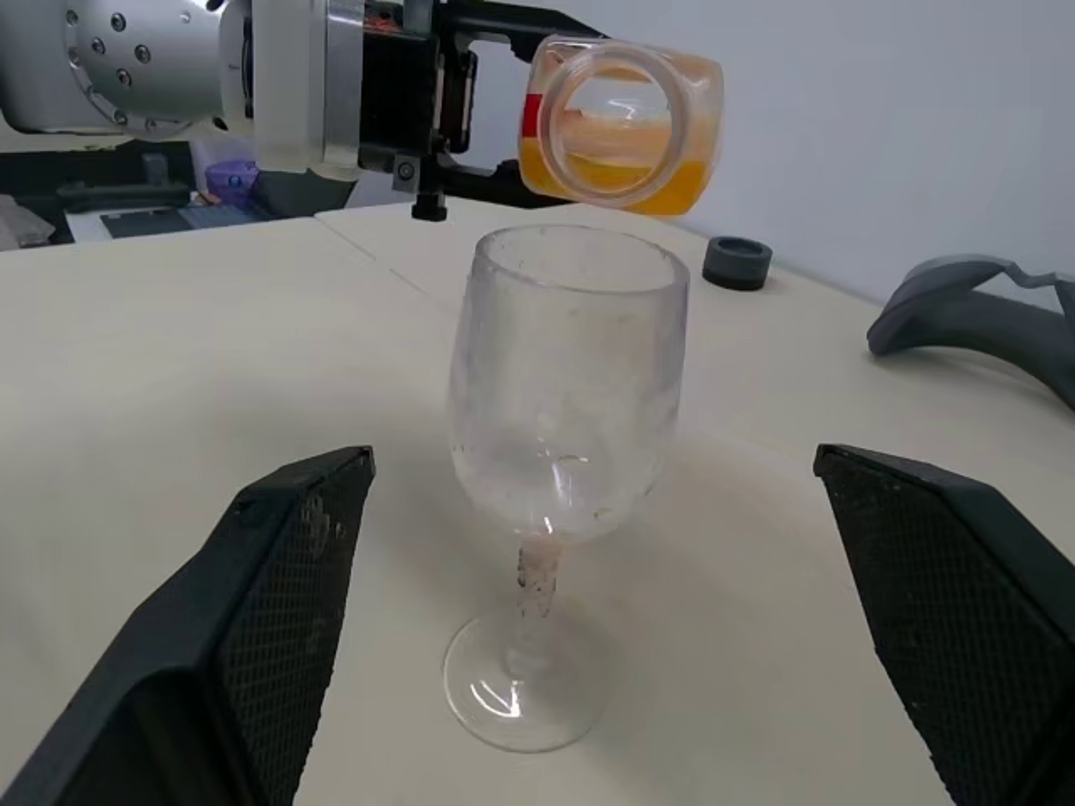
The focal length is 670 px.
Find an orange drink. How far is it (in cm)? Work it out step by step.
Pixel: (625, 170)
Edges: (608, 205), (634, 45)
Apparent size = √((634 - 608)² + (205 - 45)²) = 162 px
True size ≈ 4.2 cm
Distance from the camera = focal length × true size / apparent size = 670 × 4.2 / 162 = 17.4 cm
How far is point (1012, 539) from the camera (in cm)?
6.8
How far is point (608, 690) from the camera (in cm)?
26.8
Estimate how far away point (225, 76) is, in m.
0.22
